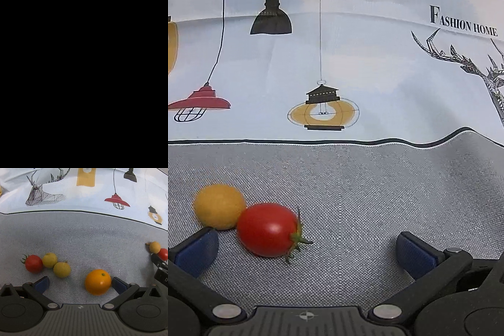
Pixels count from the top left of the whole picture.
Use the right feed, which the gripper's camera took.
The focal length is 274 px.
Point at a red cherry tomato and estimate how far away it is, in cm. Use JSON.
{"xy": [270, 230], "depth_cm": 13.1}
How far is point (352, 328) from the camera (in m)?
0.05
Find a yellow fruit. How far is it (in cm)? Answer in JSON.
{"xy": [219, 205], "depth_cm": 14.1}
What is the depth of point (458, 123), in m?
0.22
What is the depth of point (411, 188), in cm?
17.2
